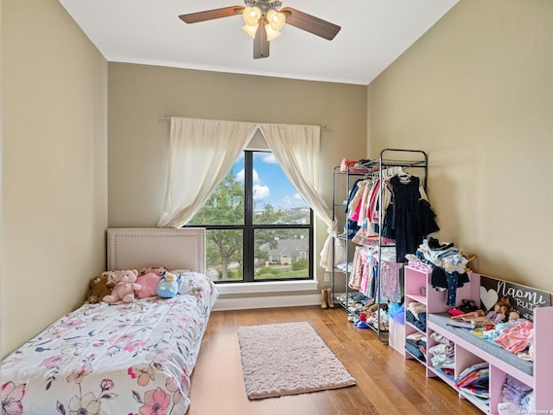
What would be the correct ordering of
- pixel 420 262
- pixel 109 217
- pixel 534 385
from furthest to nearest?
pixel 109 217 > pixel 420 262 > pixel 534 385

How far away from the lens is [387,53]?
3280 millimetres

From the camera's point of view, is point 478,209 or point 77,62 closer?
point 478,209

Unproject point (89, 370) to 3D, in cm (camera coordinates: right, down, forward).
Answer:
(-97, 85, 166)

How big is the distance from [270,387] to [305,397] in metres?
0.25

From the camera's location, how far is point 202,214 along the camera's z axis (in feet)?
12.8

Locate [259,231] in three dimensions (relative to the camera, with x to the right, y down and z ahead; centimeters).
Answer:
(-21, 31, 400)

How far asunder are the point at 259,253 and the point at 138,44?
267 cm

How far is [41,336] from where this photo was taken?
2.16 metres

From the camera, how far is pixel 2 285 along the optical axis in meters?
1.89

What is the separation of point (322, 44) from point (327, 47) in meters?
0.09

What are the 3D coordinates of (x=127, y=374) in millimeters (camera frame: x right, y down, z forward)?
(-769, 868, 1647)

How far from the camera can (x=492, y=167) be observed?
215 cm

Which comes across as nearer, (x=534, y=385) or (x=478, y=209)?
(x=534, y=385)

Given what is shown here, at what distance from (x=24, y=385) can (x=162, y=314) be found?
980 millimetres

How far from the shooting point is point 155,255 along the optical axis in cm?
352

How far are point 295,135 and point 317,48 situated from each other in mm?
1033

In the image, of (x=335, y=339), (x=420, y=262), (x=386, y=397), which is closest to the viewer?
(x=386, y=397)

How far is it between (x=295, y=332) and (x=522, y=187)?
89.1 inches

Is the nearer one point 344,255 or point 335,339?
point 335,339

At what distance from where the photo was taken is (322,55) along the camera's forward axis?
11.0 feet

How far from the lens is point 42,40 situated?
91.4 inches

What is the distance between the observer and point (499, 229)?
2099 mm
